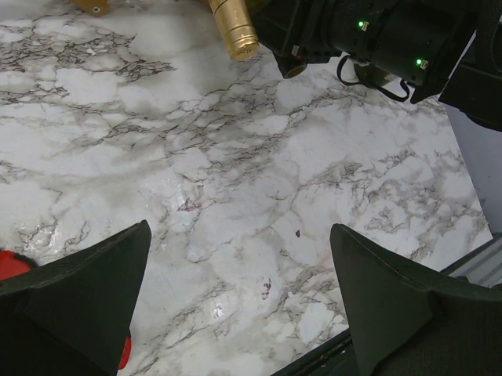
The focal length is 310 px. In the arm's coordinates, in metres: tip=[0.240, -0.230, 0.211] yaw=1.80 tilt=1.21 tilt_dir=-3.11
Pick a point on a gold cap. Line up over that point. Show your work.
Gold cap: at (233, 32)
Spot straight below the gripper: (159, 257)
Offset right in the image ≈ 0.016 m
Offset up in the image ≈ 0.171 m
Image right, in the arm's axes = (cos(yaw), sin(yaw)) = (cos(1.80), sin(1.80)) = (-0.227, 0.974)
Image up, in the arm's axes = (-sin(yaw), cos(yaw)) = (-0.974, -0.227)
Move = offset right · image right + offset up · image up = 0.016 · (-0.227, 0.974) + 0.171 · (-0.974, -0.227) = (-0.170, -0.023) m
Goal = tip + move = (0.240, -0.230) + (-0.170, -0.023) = (0.070, -0.253) m
Distance to move = √((-0.170)² + (-0.023)²) = 0.172 m
Lined up before the move (within 0.02 m)? 0.172 ≥ 0.02, so no
